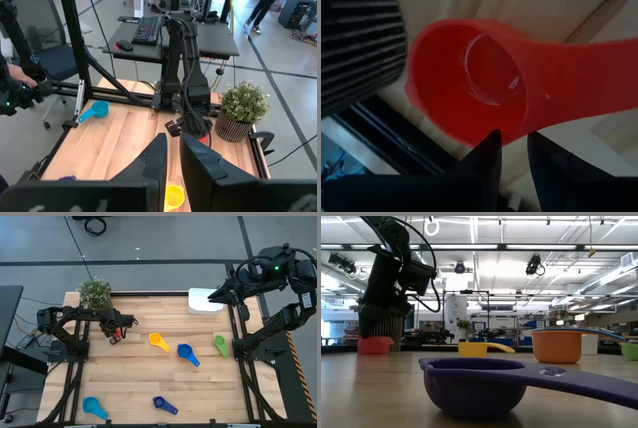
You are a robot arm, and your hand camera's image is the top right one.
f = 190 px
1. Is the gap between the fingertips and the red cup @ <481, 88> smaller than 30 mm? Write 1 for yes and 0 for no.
0
